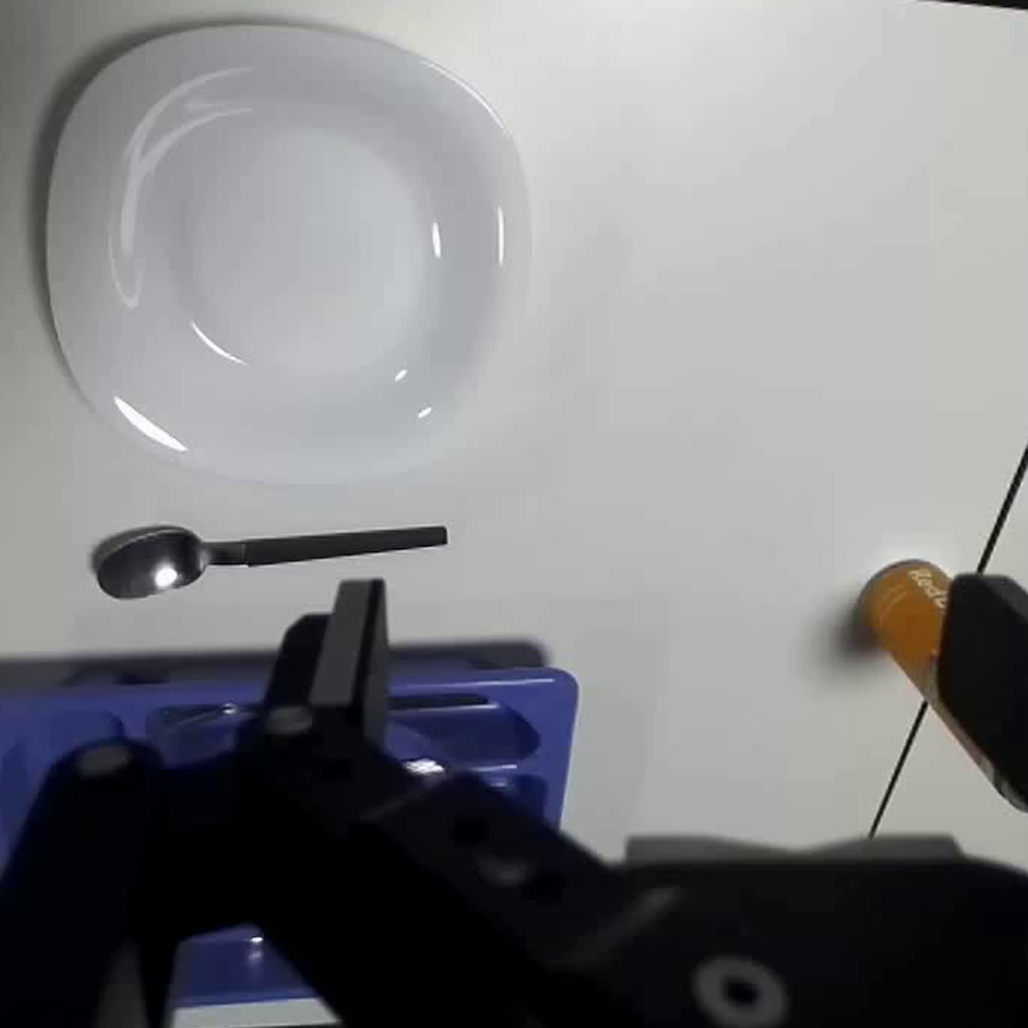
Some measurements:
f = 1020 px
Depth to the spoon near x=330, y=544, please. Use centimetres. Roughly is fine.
57 cm
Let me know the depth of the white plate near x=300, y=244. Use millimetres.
491 mm
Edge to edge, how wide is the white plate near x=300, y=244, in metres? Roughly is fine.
0.22 m
